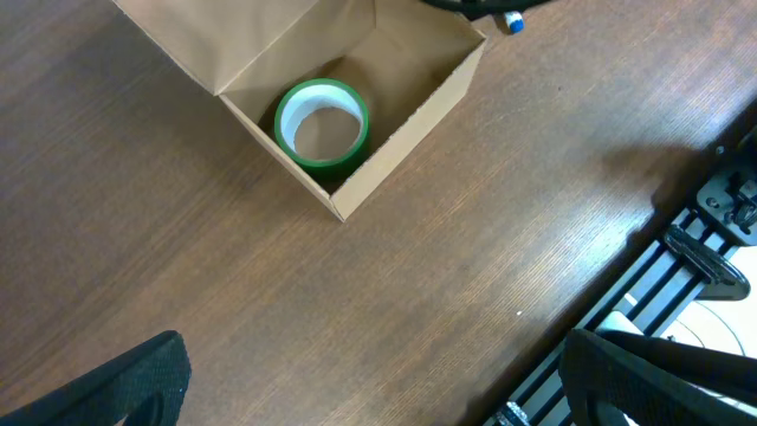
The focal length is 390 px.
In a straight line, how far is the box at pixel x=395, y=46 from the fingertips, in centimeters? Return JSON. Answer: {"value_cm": 40.3}
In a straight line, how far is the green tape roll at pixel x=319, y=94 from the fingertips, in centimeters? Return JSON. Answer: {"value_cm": 33.2}
